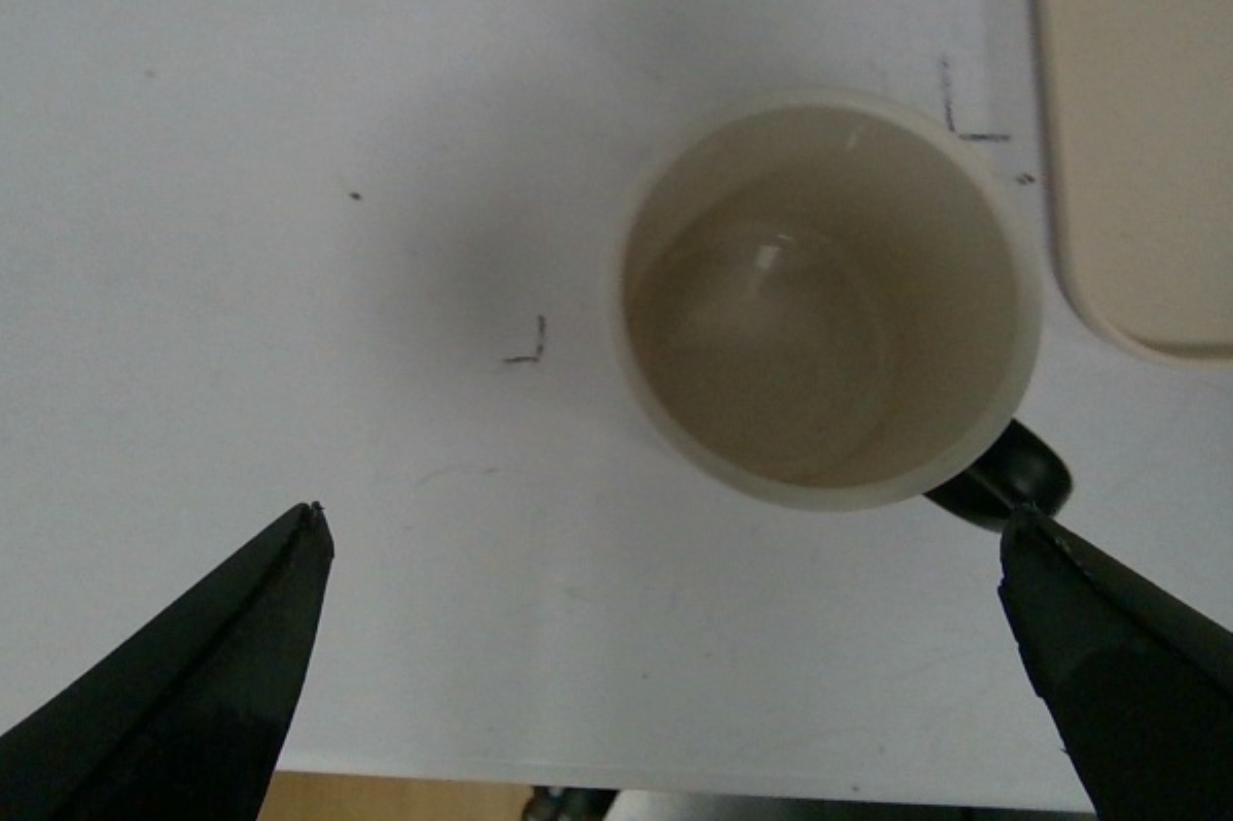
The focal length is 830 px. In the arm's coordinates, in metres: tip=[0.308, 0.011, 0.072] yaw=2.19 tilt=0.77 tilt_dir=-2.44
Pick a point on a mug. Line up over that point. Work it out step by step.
Mug: pixel (827, 304)
Spot straight below the gripper: (629, 529)
Error right in the picture ~ 0.062 m
Error up in the picture ~ 0.070 m
Picture right, in the arm's axes = (cos(yaw), sin(yaw)) = (cos(2.19), sin(2.19)) = (-0.580, 0.814)
Picture up, in the arm's axes = (-sin(yaw), cos(yaw)) = (-0.814, -0.580)
Move = error right * picture right + error up * picture up = 0.062 * (-0.580, 0.814) + 0.070 * (-0.814, -0.580) = (-0.093, 0.010) m
New position = tip + move = (0.308, 0.011) + (-0.093, 0.010) = (0.215, 0.021) m
Distance to move = sqrt((-0.093)**2 + 0.010**2) = 0.094 m
Lined up before moving (within 0.02 m)? 0.094 >= 0.02, so no
